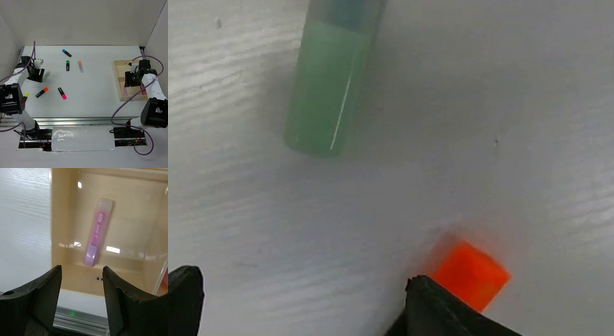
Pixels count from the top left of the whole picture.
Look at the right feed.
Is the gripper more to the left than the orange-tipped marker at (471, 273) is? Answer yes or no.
yes
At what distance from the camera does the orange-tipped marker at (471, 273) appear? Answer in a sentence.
Judging by eye, the orange-tipped marker at (471, 273) is 20.1 cm from the camera.
